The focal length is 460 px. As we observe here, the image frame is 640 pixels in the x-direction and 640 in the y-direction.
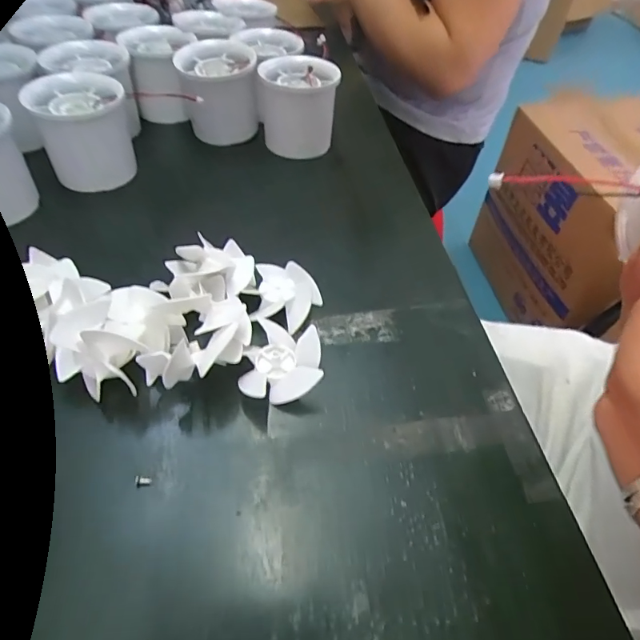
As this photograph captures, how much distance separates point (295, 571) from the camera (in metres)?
0.159

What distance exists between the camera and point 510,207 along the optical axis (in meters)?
1.240

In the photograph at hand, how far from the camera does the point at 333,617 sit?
151 millimetres

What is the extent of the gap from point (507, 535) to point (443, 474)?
3.0cm

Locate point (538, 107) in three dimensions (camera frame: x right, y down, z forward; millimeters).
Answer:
(510, -497, 1080)

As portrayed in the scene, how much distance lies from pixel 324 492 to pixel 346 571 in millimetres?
28

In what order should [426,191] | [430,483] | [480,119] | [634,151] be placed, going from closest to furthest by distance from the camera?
[430,483]
[480,119]
[426,191]
[634,151]

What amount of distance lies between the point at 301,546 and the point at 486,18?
0.504 meters

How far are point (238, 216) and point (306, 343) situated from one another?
0.192 m

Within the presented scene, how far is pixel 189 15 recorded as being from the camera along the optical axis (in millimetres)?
378

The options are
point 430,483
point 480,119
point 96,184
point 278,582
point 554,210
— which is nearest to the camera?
point 278,582

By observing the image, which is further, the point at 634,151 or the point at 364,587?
the point at 634,151

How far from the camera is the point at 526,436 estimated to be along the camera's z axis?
0.654 feet

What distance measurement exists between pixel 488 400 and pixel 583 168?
1.165 m

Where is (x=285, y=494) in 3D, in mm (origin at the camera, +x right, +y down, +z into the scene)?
(-13, 66, 176)

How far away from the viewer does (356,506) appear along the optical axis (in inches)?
6.89

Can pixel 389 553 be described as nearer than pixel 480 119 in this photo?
Yes

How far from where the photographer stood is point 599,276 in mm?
963

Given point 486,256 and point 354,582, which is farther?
point 486,256

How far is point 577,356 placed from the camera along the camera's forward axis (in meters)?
0.338

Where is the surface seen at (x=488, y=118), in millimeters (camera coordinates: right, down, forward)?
(235, -280, 643)

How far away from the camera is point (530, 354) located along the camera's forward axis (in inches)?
13.34

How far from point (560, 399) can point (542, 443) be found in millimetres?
34
